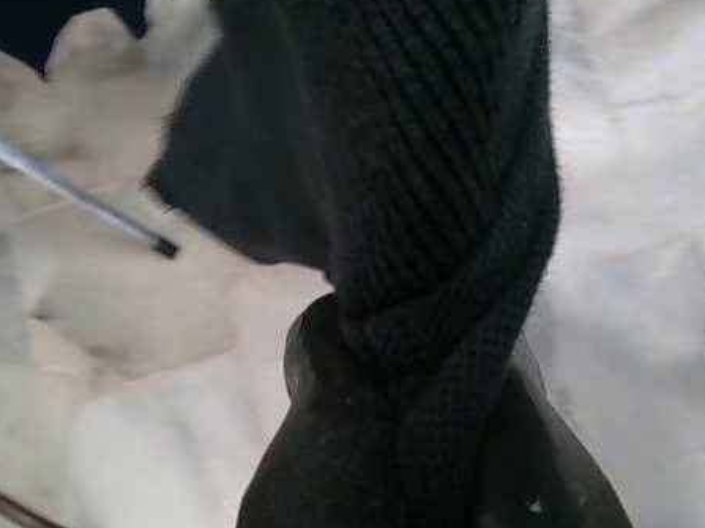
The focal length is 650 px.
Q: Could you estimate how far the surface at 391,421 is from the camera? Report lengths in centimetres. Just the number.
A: 6.1
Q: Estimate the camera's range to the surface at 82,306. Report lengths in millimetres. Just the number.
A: 899
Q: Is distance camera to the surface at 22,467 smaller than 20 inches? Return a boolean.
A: false
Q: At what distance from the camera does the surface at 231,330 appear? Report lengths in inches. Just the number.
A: 33.2
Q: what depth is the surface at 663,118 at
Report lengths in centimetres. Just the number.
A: 78.8
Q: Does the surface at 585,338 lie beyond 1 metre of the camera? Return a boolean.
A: false
